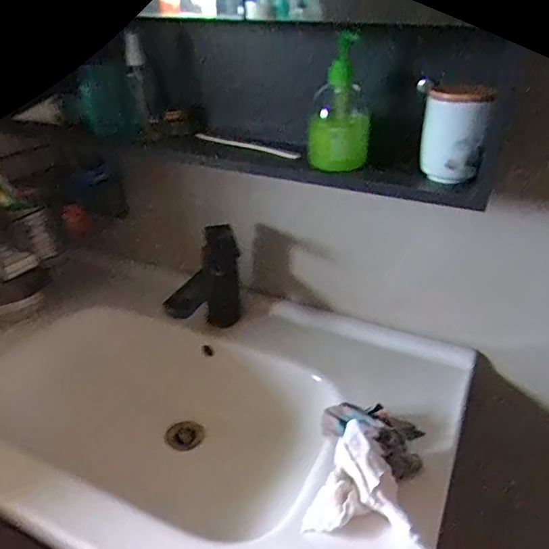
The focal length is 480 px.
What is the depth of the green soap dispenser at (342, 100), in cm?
56.9
